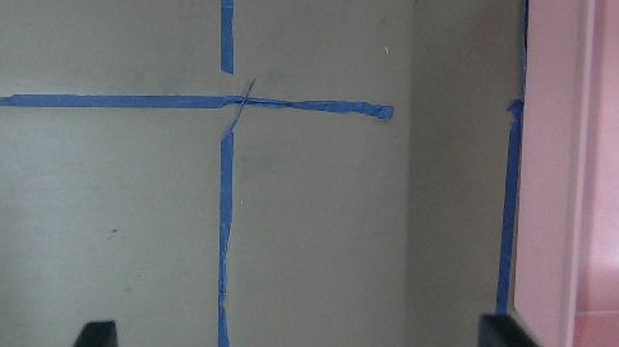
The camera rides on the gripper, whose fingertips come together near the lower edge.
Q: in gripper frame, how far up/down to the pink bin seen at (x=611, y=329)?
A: 0.147 meters down
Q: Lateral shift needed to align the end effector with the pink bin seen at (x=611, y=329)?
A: 0.280 meters to the right
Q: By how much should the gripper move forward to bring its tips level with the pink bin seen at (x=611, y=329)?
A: 0.309 meters
